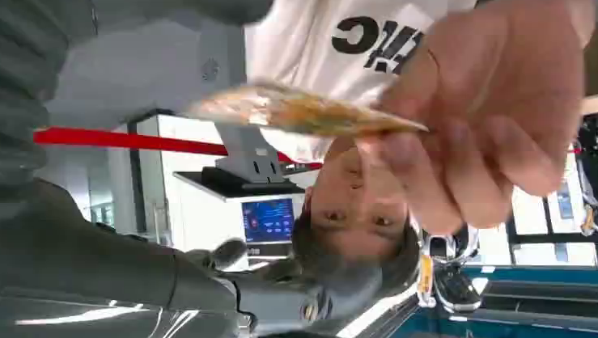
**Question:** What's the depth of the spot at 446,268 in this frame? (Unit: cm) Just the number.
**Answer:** 177.6

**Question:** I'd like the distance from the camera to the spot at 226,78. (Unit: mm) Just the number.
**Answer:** 1318

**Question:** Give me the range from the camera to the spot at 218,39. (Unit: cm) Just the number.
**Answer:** 134.0

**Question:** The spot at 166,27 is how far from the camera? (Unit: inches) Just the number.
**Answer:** 75.4

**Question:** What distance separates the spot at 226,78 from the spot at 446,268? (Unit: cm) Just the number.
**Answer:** 140.2

